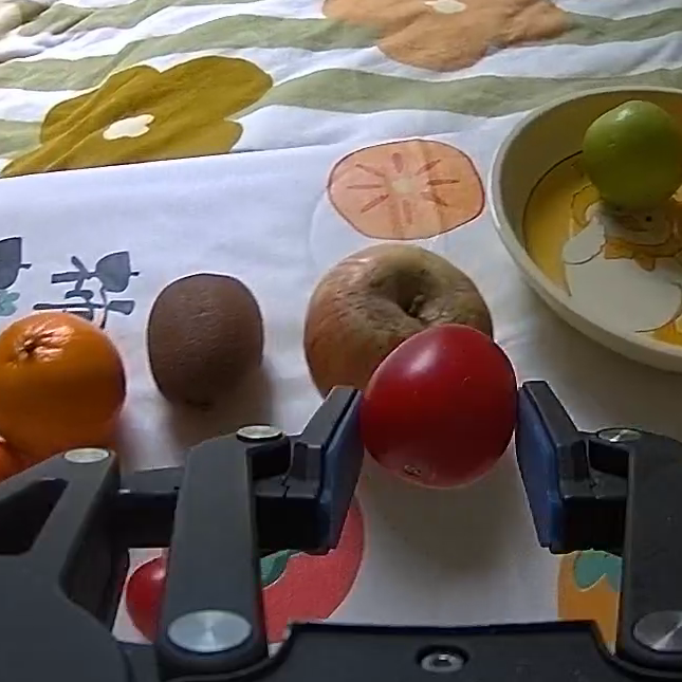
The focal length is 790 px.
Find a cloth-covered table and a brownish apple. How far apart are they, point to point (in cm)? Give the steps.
Cloth-covered table: pixel (203, 213), depth ~ 39.3 cm
Brownish apple: pixel (388, 302), depth ~ 27.6 cm
Offset across the image ~ 10.9 cm
Depth offset = 39.3 - 27.6 = 11.7 cm
Total distance = sqrt(offset across the image**2 + depth offset**2) = sqrt(10.9**2 + 11.7**2) = 16.0 cm
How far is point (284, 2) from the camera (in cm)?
92.9
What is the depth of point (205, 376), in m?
0.29
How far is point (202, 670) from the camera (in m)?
0.06
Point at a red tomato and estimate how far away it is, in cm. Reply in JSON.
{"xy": [441, 405], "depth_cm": 13.6}
